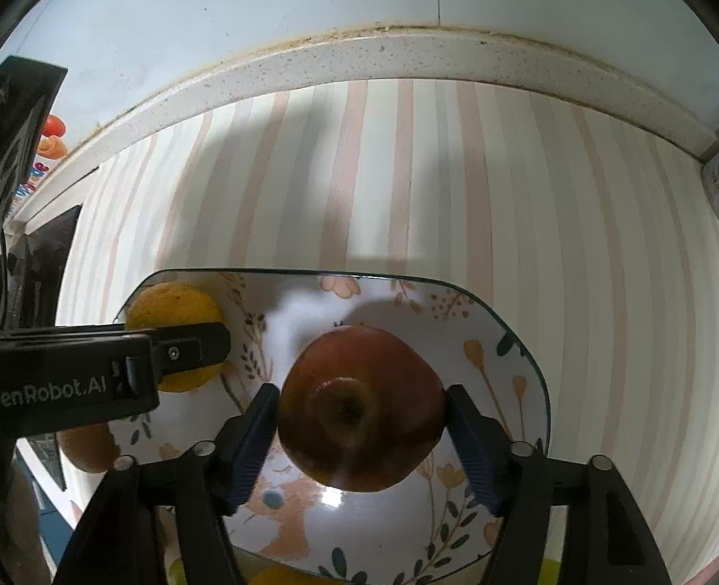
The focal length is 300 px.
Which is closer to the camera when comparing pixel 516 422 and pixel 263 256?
pixel 516 422

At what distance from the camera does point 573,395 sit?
0.125 meters

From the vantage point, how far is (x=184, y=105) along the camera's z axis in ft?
0.686

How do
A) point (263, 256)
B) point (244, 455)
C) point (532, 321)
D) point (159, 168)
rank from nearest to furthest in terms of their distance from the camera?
point (244, 455) → point (532, 321) → point (263, 256) → point (159, 168)

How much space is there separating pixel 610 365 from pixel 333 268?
0.173 meters

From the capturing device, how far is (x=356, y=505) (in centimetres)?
12.7

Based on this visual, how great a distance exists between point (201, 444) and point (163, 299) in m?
0.084

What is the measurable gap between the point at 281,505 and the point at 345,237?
0.520ft

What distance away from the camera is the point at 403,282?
12.8 centimetres

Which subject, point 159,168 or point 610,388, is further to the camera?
point 159,168

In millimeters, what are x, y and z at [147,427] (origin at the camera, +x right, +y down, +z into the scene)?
(-153, 94, 158)

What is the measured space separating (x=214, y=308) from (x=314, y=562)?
0.486ft

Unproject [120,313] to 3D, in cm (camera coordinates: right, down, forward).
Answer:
(-16.9, 1.1, 16.0)

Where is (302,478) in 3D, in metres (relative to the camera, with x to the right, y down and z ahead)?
(-0.031, 0.099, 0.136)

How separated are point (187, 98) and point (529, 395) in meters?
0.340

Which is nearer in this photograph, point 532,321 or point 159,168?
point 532,321

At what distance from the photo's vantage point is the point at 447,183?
0.536 ft

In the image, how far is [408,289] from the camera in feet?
0.421

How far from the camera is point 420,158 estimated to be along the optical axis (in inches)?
6.69

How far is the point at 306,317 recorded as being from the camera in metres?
0.148

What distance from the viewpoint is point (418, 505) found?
0.398ft

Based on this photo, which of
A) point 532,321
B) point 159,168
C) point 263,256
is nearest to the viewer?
point 532,321

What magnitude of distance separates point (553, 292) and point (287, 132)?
20.6 cm
